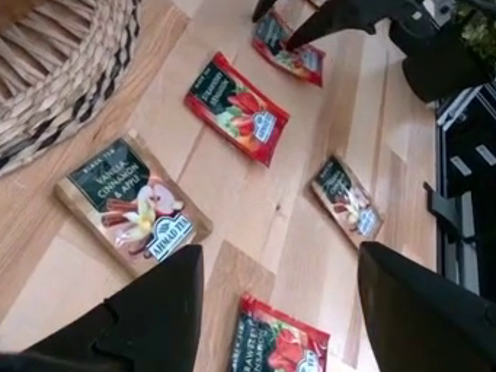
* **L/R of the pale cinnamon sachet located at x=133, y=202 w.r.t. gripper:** Left
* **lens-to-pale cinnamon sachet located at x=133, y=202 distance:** 10.0 inches
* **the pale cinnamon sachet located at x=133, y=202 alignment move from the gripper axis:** Left by 2.7 inches, down by 1.6 inches
